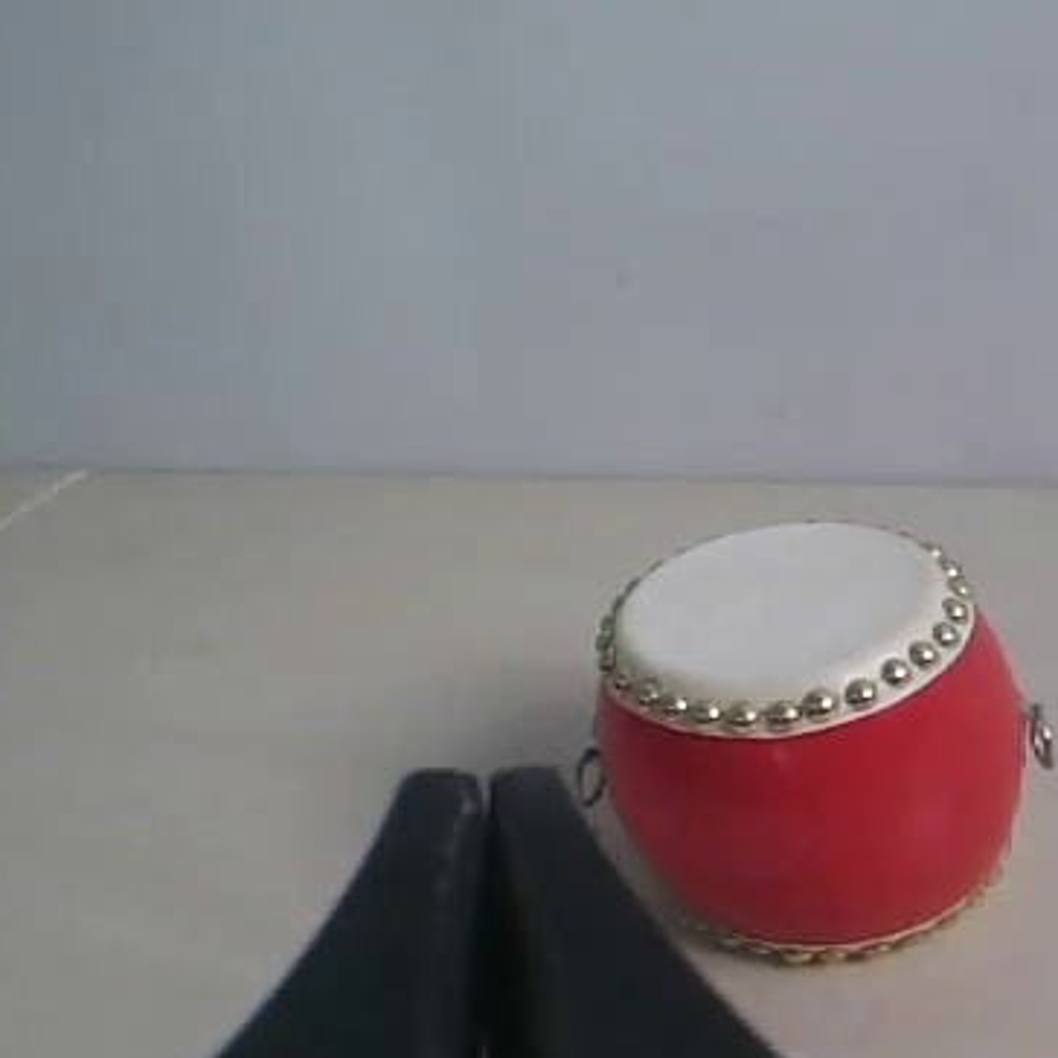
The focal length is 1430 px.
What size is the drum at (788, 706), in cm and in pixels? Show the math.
Real span ≈ 14.9 cm
Edge pixels: (698, 544), (918, 938)
Span in pixels = √((918 - 698)² + (938 - 544)²) = 451 px
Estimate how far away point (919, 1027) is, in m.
0.433
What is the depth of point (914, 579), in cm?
46.4
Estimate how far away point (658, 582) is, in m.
0.511
